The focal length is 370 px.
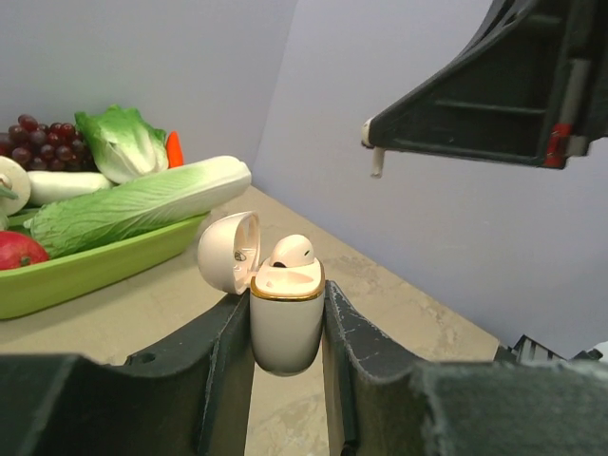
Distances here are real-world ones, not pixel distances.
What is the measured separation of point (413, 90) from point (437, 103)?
13 millimetres

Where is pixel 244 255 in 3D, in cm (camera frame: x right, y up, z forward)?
(-2.2, -0.8, 12.7)

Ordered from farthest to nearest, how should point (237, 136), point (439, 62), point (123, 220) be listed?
point (237, 136) > point (439, 62) > point (123, 220)

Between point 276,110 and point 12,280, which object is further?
point 276,110

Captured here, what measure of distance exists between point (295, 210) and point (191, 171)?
44.0 cm

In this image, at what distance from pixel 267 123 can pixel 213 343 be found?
91.9 cm

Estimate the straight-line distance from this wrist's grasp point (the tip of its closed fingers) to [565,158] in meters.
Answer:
0.142

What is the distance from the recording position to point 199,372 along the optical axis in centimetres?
6.5

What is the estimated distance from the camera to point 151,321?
0.448 meters

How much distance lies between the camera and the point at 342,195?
858mm

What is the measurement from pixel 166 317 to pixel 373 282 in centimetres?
38.9

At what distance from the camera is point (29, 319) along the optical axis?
1.294 ft

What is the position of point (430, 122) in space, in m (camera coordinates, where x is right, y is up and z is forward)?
(0.059, 0.053, 0.179)

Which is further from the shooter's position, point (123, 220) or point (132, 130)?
point (132, 130)

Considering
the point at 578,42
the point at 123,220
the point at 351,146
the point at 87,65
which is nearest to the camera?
the point at 578,42

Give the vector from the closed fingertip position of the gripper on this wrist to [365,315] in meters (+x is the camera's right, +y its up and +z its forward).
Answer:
(0.098, -0.114, 0.455)

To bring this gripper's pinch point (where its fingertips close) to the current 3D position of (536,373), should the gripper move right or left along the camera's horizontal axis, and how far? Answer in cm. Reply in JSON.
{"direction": "right", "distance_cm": 2.9}

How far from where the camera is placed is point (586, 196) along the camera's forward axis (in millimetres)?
598

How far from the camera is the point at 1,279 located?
338mm

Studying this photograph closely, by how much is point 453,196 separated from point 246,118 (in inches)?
19.99

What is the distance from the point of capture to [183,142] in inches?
30.71

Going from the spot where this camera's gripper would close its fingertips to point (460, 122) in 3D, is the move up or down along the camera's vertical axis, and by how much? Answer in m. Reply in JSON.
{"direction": "up", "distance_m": 0.077}

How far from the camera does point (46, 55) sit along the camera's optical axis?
20.50 inches

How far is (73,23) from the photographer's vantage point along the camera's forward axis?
52.8 centimetres

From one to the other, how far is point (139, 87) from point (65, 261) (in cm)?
39.7

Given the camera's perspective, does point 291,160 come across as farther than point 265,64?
Yes

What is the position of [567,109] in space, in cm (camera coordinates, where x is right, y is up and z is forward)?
(11.5, 5.4, 16.3)
